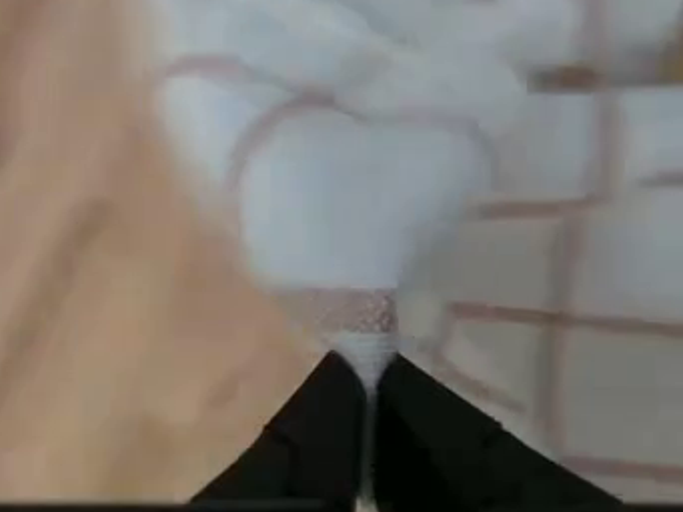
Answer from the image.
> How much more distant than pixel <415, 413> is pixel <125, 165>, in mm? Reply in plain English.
Estimated 191 mm.
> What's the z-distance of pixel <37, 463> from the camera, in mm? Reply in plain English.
265 mm.
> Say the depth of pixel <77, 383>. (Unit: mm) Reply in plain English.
Close to 266 mm.
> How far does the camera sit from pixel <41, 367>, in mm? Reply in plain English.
The camera is 268 mm from pixel <41, 367>.
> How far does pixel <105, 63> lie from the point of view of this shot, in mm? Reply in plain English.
274 mm or so.
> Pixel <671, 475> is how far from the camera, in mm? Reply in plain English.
Estimated at 192 mm.
